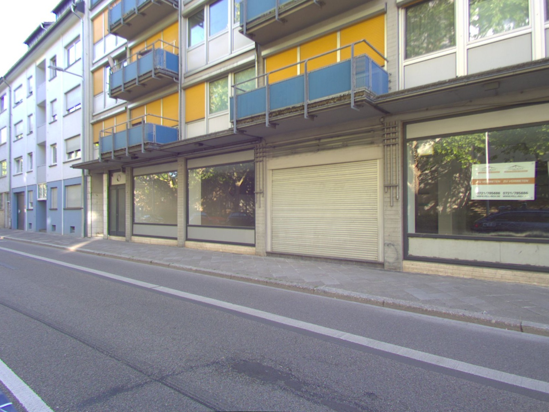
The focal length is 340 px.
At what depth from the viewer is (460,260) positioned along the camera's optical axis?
24.1 ft

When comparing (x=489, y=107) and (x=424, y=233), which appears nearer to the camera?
(x=489, y=107)

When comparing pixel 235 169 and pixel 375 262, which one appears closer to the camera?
pixel 375 262

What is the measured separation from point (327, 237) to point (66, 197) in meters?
17.9

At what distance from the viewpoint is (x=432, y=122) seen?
772cm

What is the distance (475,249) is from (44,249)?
16333 millimetres

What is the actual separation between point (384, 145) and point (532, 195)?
2960mm

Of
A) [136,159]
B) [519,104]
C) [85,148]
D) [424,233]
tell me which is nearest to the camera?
[519,104]

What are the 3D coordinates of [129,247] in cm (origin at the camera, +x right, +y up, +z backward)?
(-594, -165, -1366)

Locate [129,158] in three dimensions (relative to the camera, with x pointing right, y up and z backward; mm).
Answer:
(-6013, 1918, -13780)

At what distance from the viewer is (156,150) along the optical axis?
1222 cm

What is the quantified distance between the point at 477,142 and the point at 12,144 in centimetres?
3293

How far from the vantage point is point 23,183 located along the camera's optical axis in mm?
25123

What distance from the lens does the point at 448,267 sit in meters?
7.51

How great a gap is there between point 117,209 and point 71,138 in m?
6.92

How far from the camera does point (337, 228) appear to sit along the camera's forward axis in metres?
9.08

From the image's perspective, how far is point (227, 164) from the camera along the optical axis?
11516 mm

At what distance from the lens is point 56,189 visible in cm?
2115

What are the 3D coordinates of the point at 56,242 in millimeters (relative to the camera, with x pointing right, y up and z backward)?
(-11126, -1804, -16685)

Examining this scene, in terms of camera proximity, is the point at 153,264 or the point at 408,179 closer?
the point at 408,179

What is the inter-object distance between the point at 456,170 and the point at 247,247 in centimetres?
778

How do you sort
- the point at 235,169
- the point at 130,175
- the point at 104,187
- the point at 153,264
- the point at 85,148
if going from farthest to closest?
the point at 85,148 > the point at 104,187 > the point at 130,175 > the point at 235,169 > the point at 153,264

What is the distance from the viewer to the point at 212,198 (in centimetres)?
1936
